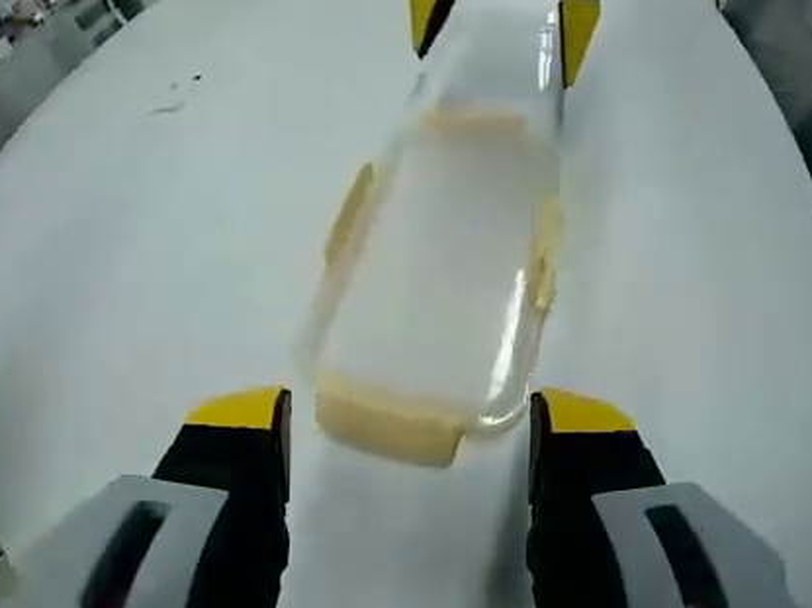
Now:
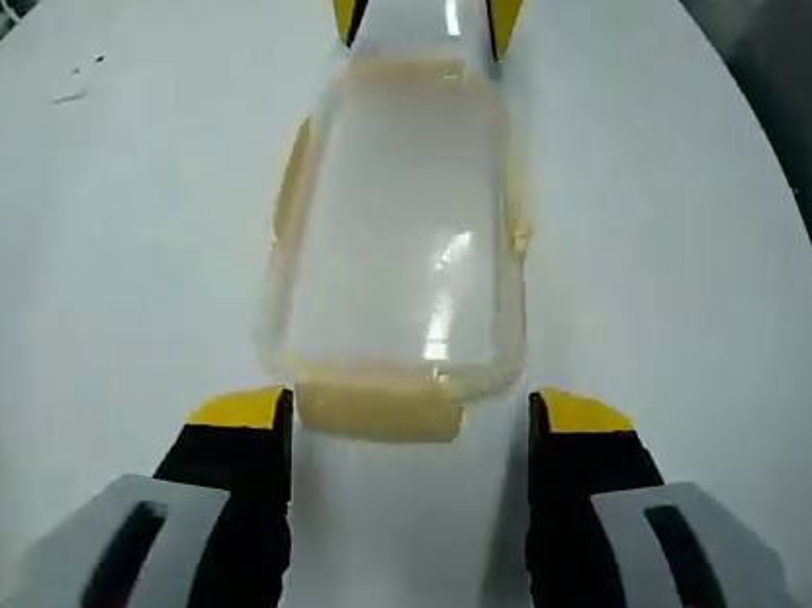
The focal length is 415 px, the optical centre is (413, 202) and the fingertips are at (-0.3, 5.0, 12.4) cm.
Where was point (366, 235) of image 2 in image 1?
[411, 277]
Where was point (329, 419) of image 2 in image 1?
[345, 433]
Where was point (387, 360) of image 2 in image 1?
[409, 389]
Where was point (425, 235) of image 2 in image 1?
[463, 286]
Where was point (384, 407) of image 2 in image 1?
[391, 428]
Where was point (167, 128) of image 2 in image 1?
[250, 151]
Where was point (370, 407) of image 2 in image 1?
[380, 427]
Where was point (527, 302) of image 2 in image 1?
[539, 357]
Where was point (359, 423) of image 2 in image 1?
[369, 439]
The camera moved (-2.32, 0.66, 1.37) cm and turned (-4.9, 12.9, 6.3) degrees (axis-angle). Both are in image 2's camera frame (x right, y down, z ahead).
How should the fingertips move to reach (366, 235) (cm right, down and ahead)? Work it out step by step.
Match in image 1: (411, 277)
Lens distortion: small
Corrected for the turn = (411, 277) rotated by (4.9, -12.9, -6.3) degrees = (323, 247)
Shift in x = 323 − 366 = -43 px
Pixels from centre = 323 − 413 = -90 px
Depth = (focal length × move right − pixels from centre × move ahead) / shift = (415 × (-2.32) − (-90) × 1.37) / (-43) = (-962.8 − (-123.3)) / (-43) = -839.5 / (-43) = 19.5 cm
Right of the camera = (x − centre x) × depth / focal length = (366 − 413) × 19.5 / 415 = -2.2 cm
Down from the camera = (y − centre y) × depth / focal length = (235 − 202) × 19.5 / 415 = 1.6 cm
Offset = (right, down, depth) − fingertips = (-2.2, 1.6, 19.5) − (-0.3, 5.0, 12.4) = (-1.9, -3.4, 7.1) cm
If I closed now, would that point be between the fingertips? no
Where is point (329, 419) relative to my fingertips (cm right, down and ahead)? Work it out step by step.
Match in image 1: (345, 433)
Lens distortion: noticeable, but triangulation still works here
Corrected for the turn = (345, 433) rotated by (4.9, -12.9, -6.3) degrees = (274, 411)
Shift in x = 274 − 329 = -55 px
Pixels from centre = 274 − 413 = -139 px
Depth = (focal length × move right − pixels from centre × move ahead) / shift = (415 × (-2.32) − (-139) × 1.37) / (-55) = (-962.8 − (-190.43)) / (-55) = -772.37 / (-55) = 14.0 cm
Right of the camera ≈ -3.2 cm
Down from the camera ≈ 8.2 cm
Offset = (right, down, depth) − fingertips = (-3.2, 8.2, 14.0) − (-0.3, 5.0, 12.4) = (-2.9, 3.2, 1.6) cm
If I closed now, would that point be between the fingertips? no
